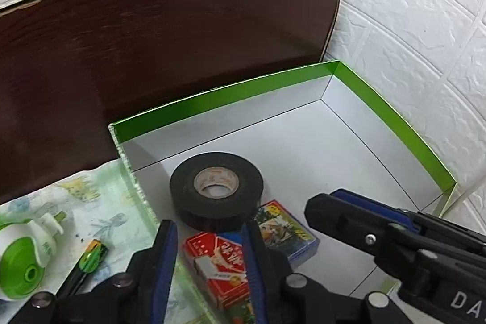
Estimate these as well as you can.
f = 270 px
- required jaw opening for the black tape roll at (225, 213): 69 millimeters
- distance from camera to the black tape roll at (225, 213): 191 millimeters
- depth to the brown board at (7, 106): 135 millimeters
